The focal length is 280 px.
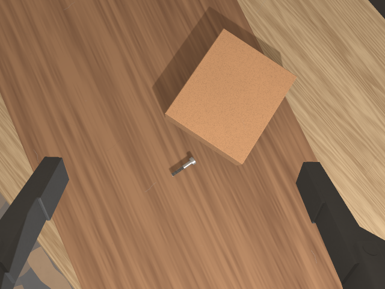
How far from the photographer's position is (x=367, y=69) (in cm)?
38.6

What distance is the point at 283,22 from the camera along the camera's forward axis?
0.386 m

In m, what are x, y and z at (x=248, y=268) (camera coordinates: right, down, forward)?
(0.068, 0.150, 0.344)

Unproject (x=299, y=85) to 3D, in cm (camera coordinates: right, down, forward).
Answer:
(14.2, -7.9, 37.7)

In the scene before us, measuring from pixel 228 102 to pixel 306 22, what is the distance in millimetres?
173

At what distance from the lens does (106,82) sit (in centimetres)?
36.0

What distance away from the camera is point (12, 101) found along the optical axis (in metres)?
0.350

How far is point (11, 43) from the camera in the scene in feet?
1.177

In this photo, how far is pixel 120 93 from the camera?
360 millimetres

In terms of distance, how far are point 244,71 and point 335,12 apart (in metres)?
0.177

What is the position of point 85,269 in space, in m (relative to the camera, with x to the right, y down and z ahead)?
(-0.125, 0.145, 0.333)

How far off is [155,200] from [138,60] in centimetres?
17.8

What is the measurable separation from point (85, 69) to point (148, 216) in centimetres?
20.0

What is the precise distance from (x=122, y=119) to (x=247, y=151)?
0.516 ft

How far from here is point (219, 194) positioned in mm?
353

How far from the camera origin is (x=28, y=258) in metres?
0.955

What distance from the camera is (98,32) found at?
36.7 cm
